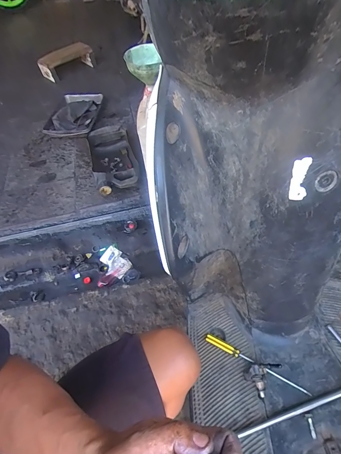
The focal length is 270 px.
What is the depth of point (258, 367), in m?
0.476
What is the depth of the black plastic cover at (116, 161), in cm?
114.2
